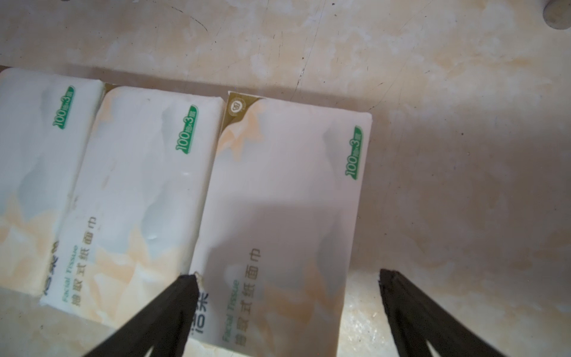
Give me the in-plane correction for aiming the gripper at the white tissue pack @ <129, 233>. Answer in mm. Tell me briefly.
Correction is 91 millimeters left and 9 millimeters up.
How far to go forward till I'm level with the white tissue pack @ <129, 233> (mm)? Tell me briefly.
Something like 26 millimeters.
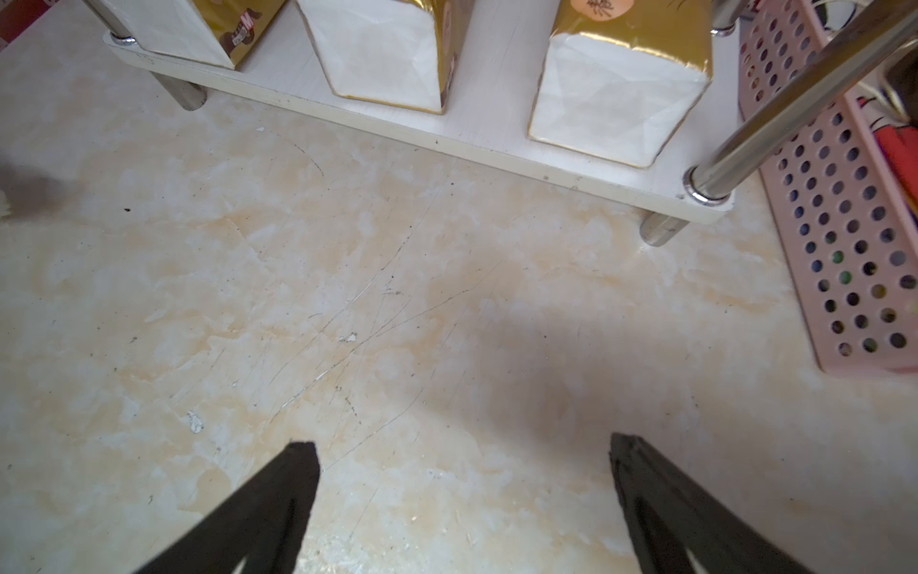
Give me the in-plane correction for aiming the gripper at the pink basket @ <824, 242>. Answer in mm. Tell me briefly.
Correction is 270 millimeters right and 6 millimeters up.
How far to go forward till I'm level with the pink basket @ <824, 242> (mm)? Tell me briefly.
Something like 167 millimeters.
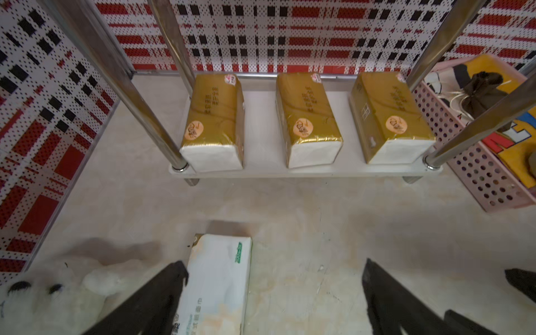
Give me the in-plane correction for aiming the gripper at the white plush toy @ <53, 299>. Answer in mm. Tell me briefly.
Correction is 271 millimeters left and 157 millimeters down.
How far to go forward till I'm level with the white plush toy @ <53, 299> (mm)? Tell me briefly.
Something like 76 millimeters.
